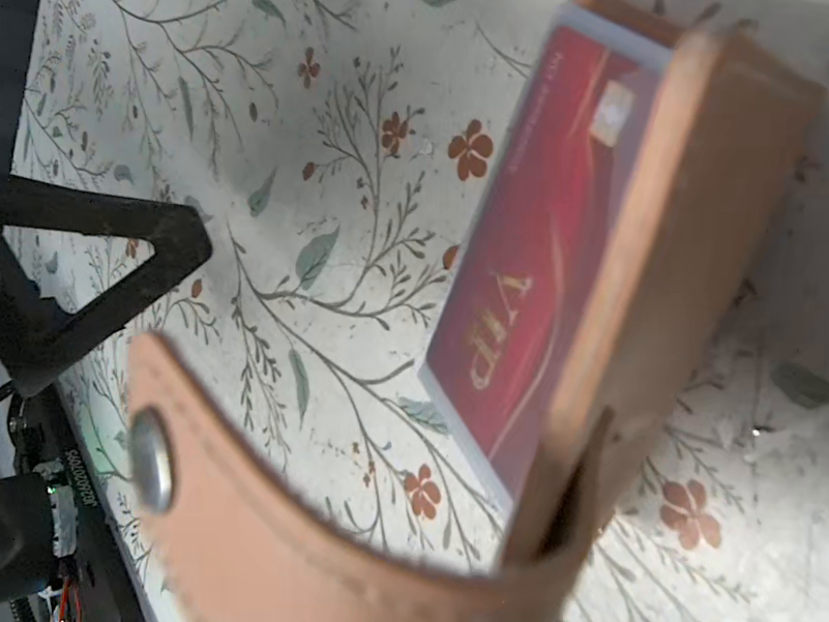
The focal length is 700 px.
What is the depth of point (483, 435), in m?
0.158
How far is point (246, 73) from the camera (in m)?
0.292
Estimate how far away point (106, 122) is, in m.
0.406
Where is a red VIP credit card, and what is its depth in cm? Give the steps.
Pixel: (534, 247)
Opposite edges: (466, 445), (612, 23)
Span in pixels = √((612 − 466)² + (445 − 23)²) = 447 px
Physical span ≈ 9.5 cm
Depth = focal length × physical span ÷ span in pixels = 700 × 9.5 ÷ 447 = 14.9 cm
